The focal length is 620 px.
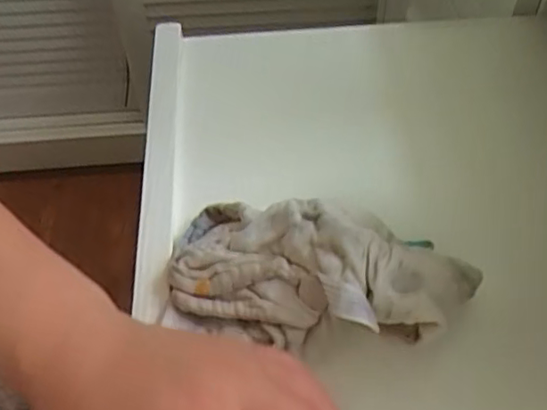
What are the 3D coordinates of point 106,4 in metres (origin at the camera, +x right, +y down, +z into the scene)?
(-0.274, -0.329, 1.022)

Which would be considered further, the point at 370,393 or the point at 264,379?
the point at 370,393

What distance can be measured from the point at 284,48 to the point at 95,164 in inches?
35.33

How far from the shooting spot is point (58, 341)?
0.825 ft

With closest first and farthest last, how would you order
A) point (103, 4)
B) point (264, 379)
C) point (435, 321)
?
point (264, 379) → point (435, 321) → point (103, 4)

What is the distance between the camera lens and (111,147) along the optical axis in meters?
1.27

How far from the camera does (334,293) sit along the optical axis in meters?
0.28

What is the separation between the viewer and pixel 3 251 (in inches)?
11.31

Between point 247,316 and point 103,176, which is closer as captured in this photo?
point 247,316

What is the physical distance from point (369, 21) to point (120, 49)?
0.69 metres

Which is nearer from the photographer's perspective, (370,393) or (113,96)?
(370,393)

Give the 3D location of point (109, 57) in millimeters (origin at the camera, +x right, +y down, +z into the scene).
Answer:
(-294, -265, 1116)

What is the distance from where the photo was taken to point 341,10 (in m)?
0.50

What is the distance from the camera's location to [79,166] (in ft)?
4.29

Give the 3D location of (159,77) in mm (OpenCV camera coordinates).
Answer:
(-97, -109, 527)

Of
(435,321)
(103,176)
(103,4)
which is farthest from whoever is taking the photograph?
(103,176)

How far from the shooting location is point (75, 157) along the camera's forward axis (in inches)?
51.14

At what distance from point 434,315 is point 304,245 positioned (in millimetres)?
69

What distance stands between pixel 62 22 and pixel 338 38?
0.72 meters

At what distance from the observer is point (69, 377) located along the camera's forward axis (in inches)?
9.32

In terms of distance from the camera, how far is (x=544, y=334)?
0.41 metres

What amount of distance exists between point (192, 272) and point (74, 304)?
0.07m

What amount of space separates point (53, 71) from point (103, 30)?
0.16 m
